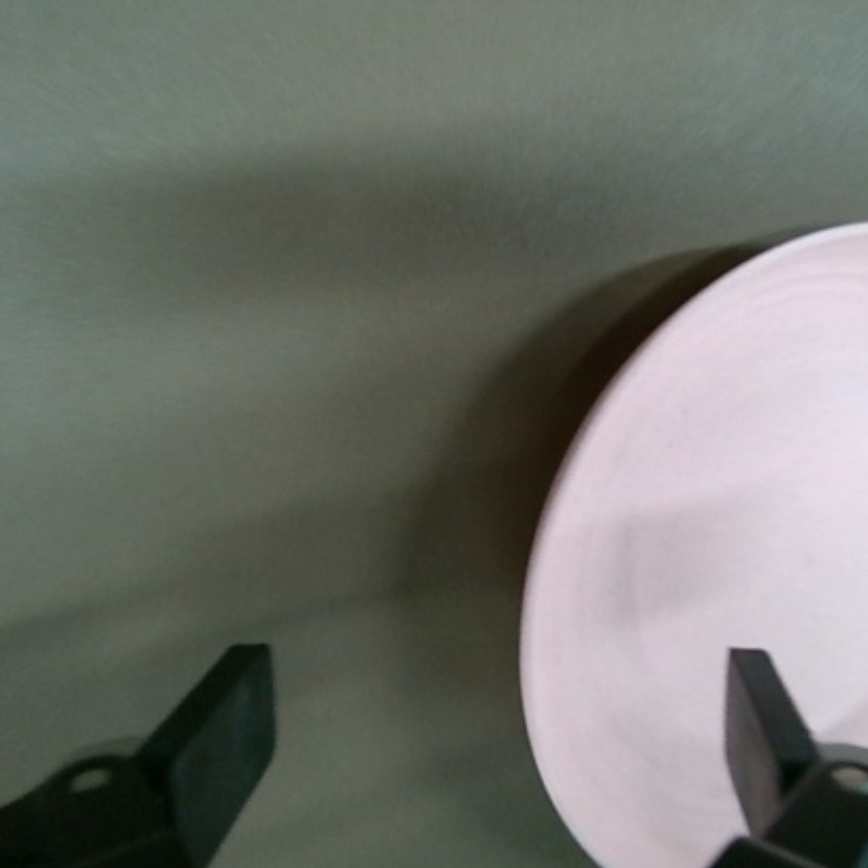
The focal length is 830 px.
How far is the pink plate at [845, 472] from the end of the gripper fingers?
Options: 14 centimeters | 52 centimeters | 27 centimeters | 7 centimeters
14 centimeters
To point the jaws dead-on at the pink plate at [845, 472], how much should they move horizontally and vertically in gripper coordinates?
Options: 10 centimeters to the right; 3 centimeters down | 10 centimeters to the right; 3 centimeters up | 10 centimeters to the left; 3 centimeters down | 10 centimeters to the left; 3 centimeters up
10 centimeters to the right; 3 centimeters up
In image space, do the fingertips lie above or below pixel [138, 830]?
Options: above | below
above
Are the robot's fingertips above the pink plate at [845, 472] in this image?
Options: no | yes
no
